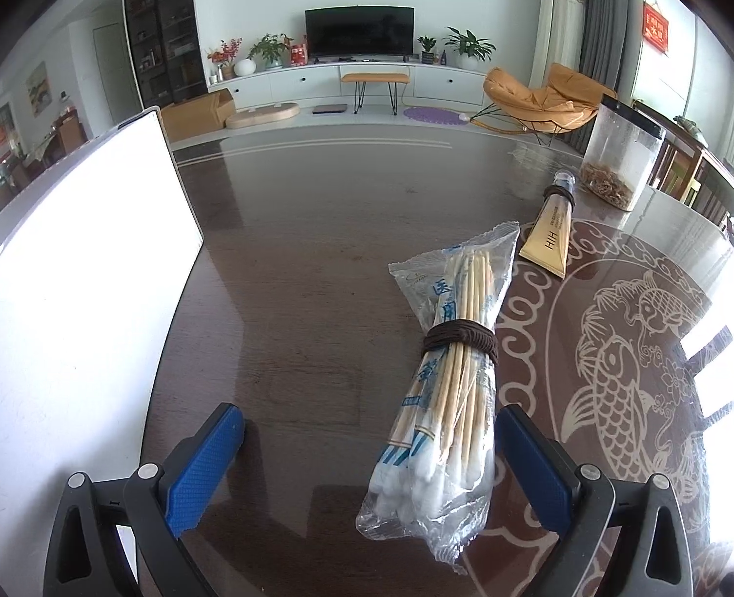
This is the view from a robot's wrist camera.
Quick one: the point at (337, 325) or the point at (182, 506), which is farther out from the camera? Answer in JSON.
Answer: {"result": "point at (337, 325)"}
Please give distance of the point at (333, 75) from the gold tube near (550, 231). Use cm. Answer in JSON.
Answer: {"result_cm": 258.2}
The gold tube near (550, 231) vs the point at (158, 264): is the first one nearer the camera? Answer in JSON.
Answer: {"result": false}
distance from camera to the point at (300, 293)? Use cm. Answer in JSON.
Answer: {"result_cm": 16.5}
